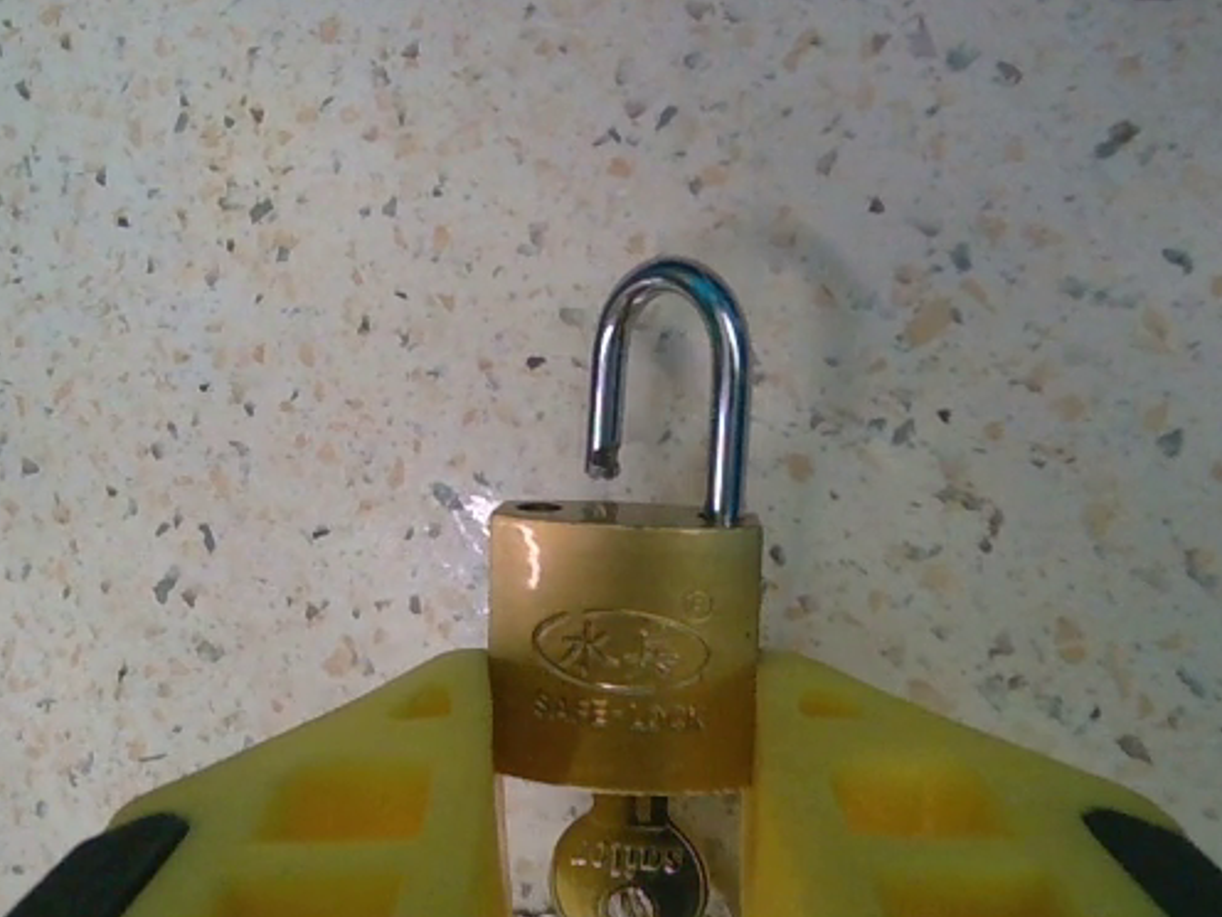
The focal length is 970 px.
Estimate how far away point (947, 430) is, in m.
0.097
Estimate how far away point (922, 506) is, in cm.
9.7
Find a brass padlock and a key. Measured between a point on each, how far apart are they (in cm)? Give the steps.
Brass padlock: at (624, 602), depth ≈ 8.6 cm
Key: at (629, 873), depth ≈ 8.9 cm
Offset across the image ≈ 2.6 cm
Depth offset = 8.9 - 8.6 = 0.3 cm
Straight-line distance = √(offset across the image² + depth offset²) = √(2.6² + 0.3²) = 2.6 cm
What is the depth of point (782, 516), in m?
0.102
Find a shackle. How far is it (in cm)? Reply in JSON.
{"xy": [668, 274], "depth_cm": 9.5}
